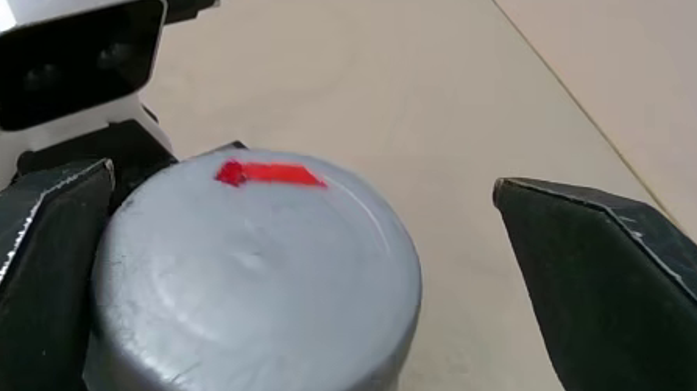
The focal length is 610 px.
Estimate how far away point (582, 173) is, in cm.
37.4
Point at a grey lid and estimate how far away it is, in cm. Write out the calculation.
Location: (259, 302)
Opposite edges: (95, 267), (415, 317)
Size in pixels = sqrt((415 - 95)**2 + (317 - 267)**2) = 324 px
True size ~ 4.5 cm
Depth = focal length * true size / size in pixels = 610 * 4.5 / 324 = 8.5 cm
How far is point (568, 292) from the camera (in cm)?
8.2
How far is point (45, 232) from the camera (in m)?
0.074
